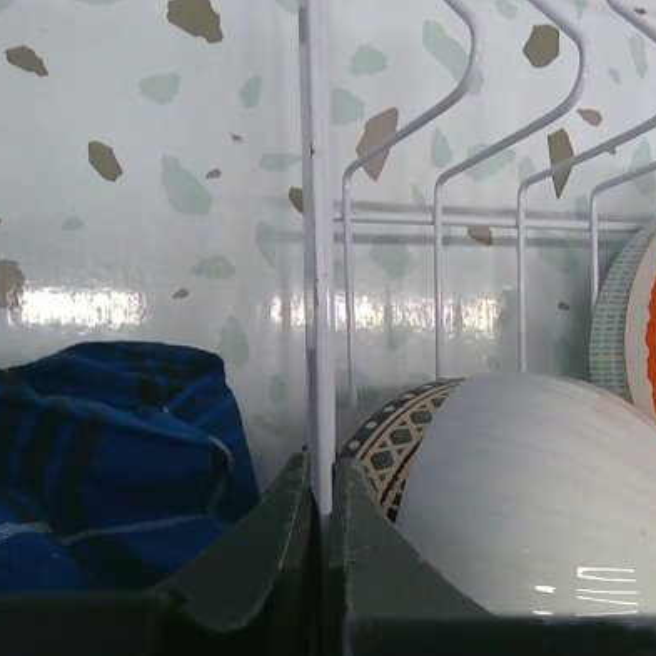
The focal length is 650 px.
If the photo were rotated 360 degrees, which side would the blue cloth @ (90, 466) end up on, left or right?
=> left
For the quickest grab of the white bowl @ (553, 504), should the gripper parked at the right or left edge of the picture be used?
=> right
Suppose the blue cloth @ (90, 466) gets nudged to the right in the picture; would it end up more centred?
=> yes
